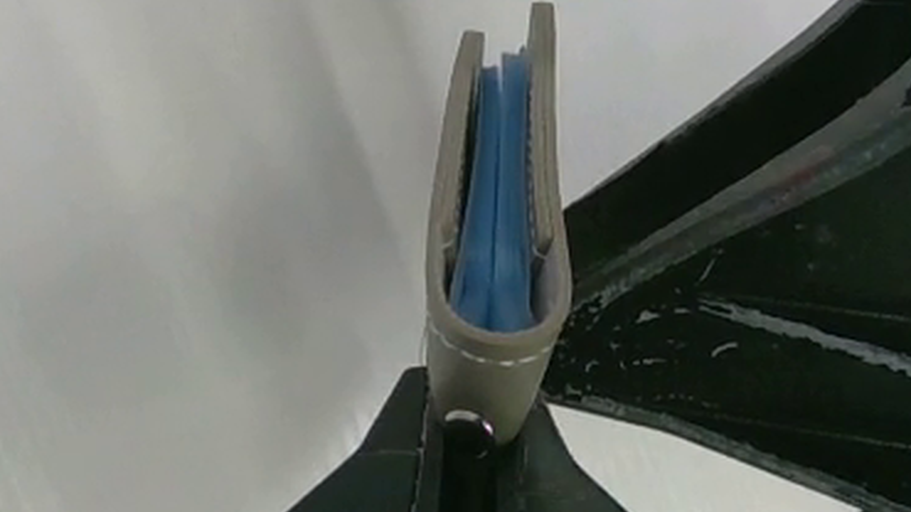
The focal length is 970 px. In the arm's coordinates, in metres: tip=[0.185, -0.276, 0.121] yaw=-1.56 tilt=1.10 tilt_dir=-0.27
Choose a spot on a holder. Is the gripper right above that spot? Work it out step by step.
Holder: pixel (498, 215)
Where the gripper would land: (270, 414)
Gap right in the image ≈ -0.011 m (measured in the arm's xy plane; from this camera angle, the point appears right of the landing spot)
Gap up in the image ≈ 0.023 m
Image right, in the arm's axes = (cos(yaw), sin(yaw)) = (cos(-1.56), sin(-1.56)) = (0.011, -1.000)
Image up, in the arm's axes = (-sin(yaw), cos(yaw)) = (1.000, 0.011)
Move = gap right × image right + gap up × image up = -0.011 × (0.011, -1.000) + 0.023 × (1.000, 0.011) = (0.023, 0.011) m
Target = tip + move = (0.185, -0.276) + (0.023, 0.011) = (0.208, -0.265) m
Distance to move = √(0.023² + 0.011²) = 0.025 m
Lined up (within 0.02 m)? 0.025 ≥ 0.02, so no
